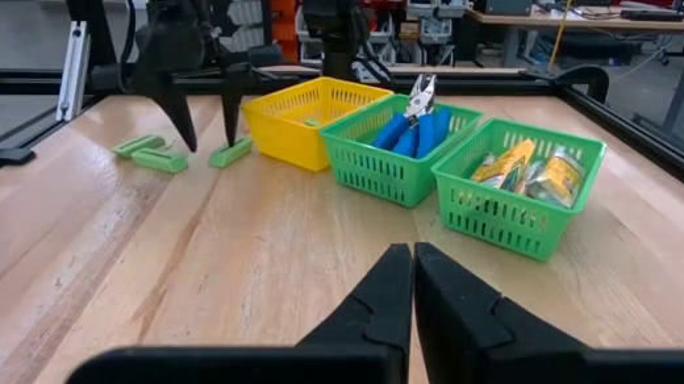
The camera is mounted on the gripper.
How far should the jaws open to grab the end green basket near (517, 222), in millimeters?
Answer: Close to 117 millimeters.
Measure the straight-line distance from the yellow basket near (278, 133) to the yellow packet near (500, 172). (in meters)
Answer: I get 0.231 meters.
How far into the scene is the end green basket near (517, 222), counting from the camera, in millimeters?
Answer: Looks like 320 millimeters.
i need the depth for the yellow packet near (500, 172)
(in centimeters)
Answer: Depth: 34.7 centimeters.
